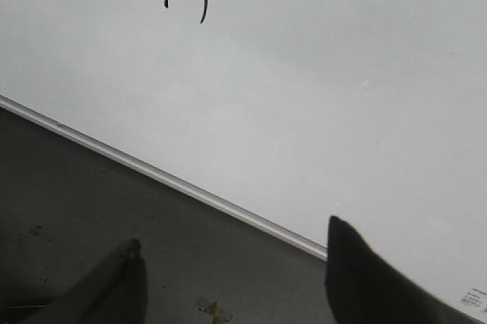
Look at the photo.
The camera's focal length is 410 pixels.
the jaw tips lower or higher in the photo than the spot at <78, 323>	higher
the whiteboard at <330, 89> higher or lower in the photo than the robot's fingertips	higher
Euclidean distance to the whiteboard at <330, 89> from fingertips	291 millimetres
